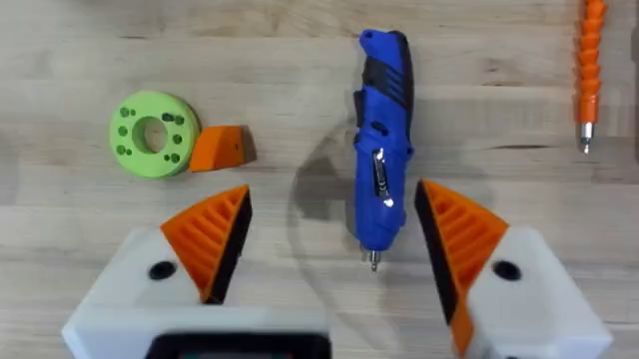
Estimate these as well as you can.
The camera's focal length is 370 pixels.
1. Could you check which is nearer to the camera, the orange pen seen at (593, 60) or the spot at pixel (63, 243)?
orange pen seen at (593, 60)
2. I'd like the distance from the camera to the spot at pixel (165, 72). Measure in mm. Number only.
379
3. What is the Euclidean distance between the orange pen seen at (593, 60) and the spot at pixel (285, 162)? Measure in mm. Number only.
303
